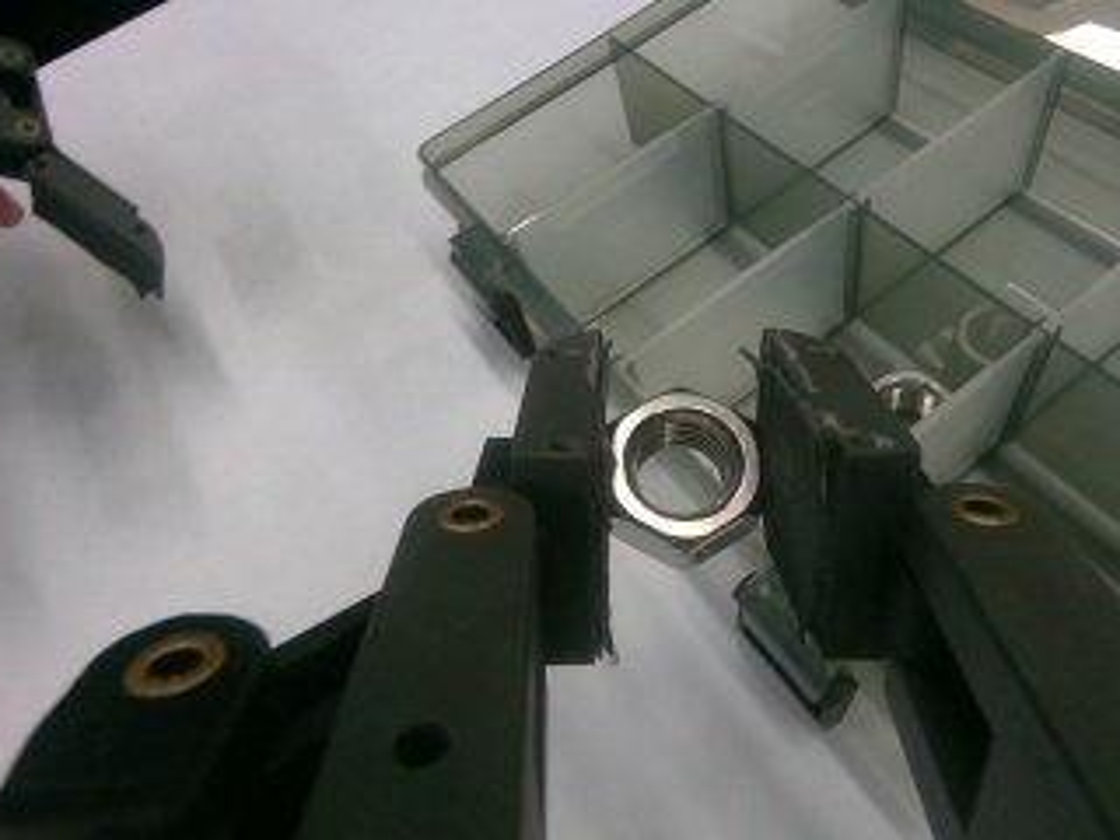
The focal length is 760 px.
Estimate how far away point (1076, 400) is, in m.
0.143
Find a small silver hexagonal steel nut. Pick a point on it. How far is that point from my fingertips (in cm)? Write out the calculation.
Where the fingertips would meet: pixel (688, 464), depth ~ 11.2 cm
Small silver hexagonal steel nut: pixel (684, 421), depth ~ 10.5 cm
Forward = object depth - fingertip depth = 10.5 - 11.2 = -0.7 cm
Right of the fingertips ~ -0.1 cm
Down from the fingertips ~ -0.6 cm
Straight-line distance = sqrt(forward**2 + right**2 + down**2) = sqrt((-0.7)**2 + (-0.1)**2 + (-0.6)**2) = 0.9 cm
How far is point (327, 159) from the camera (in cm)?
28.2
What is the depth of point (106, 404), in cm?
23.8
